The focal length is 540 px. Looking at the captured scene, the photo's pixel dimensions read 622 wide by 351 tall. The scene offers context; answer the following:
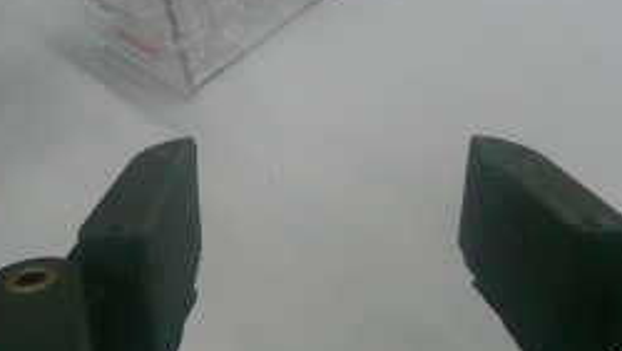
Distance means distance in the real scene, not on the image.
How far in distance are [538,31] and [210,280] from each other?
212 mm

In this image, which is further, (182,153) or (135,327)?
(182,153)

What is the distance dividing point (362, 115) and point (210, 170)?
0.074 m

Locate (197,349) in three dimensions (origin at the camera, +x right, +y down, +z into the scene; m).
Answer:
(-0.039, 0.060, 0.183)

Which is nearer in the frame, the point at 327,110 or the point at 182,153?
the point at 182,153

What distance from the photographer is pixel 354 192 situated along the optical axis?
224 mm

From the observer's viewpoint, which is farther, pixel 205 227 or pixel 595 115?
pixel 595 115

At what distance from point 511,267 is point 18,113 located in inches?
9.97

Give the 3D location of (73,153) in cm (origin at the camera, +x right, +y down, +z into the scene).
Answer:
(-10.9, -1.0, 24.4)

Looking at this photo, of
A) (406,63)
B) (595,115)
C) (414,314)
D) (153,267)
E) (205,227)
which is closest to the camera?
(153,267)

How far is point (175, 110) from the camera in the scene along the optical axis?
0.259 meters

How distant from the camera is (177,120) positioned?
25.5 cm

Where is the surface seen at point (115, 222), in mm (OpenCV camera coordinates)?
(-27, 7, 74)

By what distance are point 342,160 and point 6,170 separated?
15.1cm

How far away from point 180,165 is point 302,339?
110mm

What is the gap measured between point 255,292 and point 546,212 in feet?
0.440

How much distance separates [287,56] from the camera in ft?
0.925

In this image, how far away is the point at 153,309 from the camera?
75mm

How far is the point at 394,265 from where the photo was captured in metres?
0.201

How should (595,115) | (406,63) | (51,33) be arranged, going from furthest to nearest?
(51,33) → (406,63) → (595,115)

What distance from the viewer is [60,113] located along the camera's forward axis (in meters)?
0.262

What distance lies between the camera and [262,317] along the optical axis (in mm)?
190

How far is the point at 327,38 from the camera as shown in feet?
0.951
